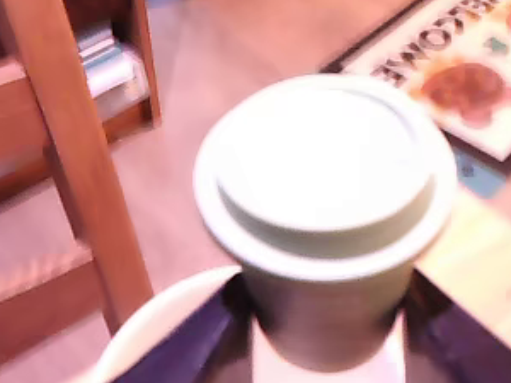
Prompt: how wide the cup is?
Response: 3.3 cm

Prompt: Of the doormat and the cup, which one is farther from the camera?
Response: The doormat

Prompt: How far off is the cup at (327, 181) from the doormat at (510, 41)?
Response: 163.2 cm

